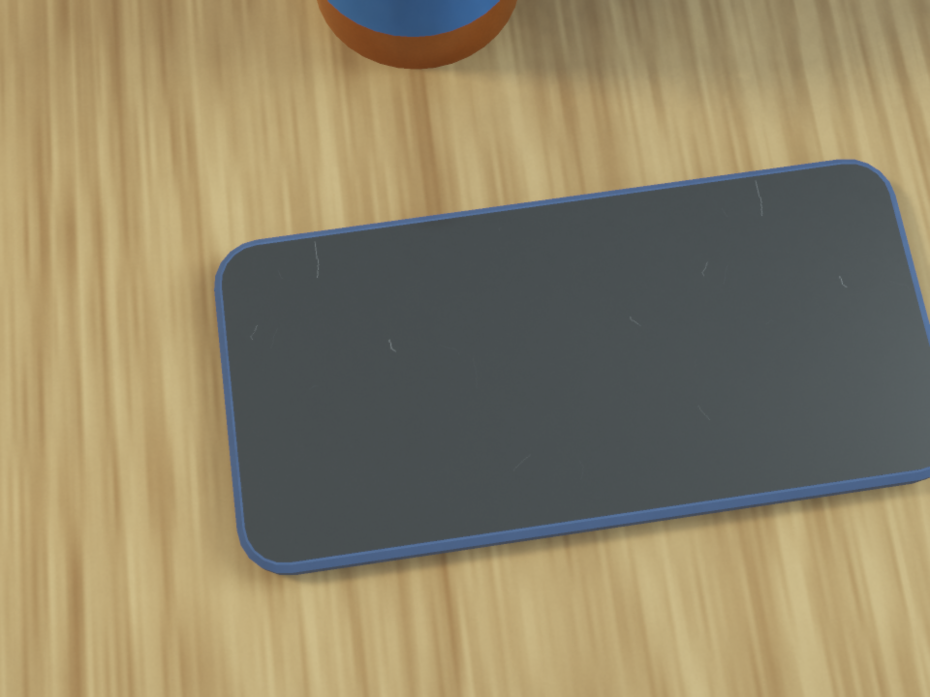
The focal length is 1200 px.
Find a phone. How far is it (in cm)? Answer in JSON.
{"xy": [572, 365], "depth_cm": 25.8}
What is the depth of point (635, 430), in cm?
25.4
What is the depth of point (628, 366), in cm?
25.8
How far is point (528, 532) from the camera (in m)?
0.249
